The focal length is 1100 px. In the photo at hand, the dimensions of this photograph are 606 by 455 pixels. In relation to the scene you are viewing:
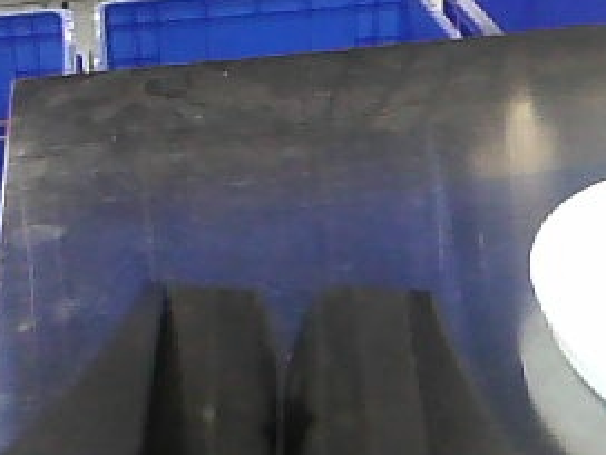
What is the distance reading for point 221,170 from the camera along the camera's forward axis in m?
0.534

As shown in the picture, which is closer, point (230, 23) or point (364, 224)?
point (364, 224)

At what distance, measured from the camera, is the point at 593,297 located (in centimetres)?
44.8

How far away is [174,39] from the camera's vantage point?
1.406m

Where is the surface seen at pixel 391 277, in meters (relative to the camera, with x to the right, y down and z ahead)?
(0.036, 0.020, 0.461)

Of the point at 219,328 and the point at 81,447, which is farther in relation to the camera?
the point at 219,328

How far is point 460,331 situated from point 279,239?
9.4 centimetres

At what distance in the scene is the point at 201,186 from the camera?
0.522 metres

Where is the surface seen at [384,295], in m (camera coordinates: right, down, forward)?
(0.008, 0.007, 0.112)

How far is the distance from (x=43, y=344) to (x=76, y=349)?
0.54 inches

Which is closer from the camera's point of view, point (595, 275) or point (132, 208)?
point (595, 275)

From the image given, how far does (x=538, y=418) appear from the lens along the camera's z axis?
39.3cm

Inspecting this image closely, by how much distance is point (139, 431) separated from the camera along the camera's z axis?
3.46 inches

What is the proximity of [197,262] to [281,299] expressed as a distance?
0.045 metres

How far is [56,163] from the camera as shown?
54.1 centimetres

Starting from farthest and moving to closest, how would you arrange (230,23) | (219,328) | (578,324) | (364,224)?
(230,23), (364,224), (578,324), (219,328)

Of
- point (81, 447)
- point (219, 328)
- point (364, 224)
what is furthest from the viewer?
point (364, 224)

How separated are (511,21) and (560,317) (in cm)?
109.6

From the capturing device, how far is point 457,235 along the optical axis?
0.488 meters

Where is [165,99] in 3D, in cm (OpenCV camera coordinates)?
(-7.6, -7.0, 59.9)

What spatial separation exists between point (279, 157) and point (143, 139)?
7.3 cm

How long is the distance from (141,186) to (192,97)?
0.317ft

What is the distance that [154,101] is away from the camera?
1.967ft
